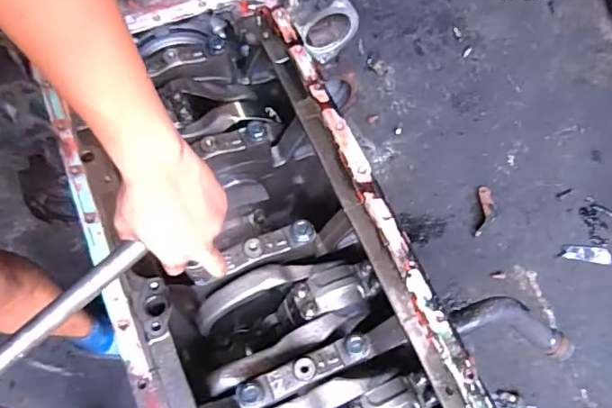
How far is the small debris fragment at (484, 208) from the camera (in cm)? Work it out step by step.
Edge pixels: (481, 186), (477, 236)
Actual size ≈ 11.9 cm
Apparent size = √((481 − 477)² + (236 − 186)²) = 50 px
Focal length ≈ 510 px
Depth = focal length × actual size / apparent size = 510 × 11.9 / 50 = 121.4 cm
